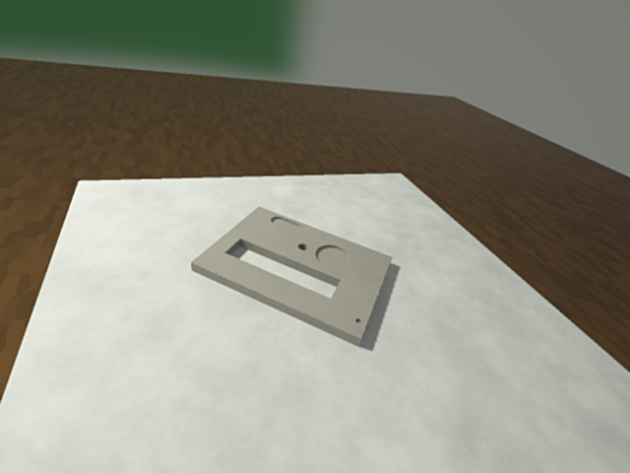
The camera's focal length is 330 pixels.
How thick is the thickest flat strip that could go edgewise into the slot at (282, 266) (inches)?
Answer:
1.4
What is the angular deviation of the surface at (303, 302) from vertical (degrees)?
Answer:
90
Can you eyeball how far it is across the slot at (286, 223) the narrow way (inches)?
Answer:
0.8
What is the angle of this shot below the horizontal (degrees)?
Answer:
36
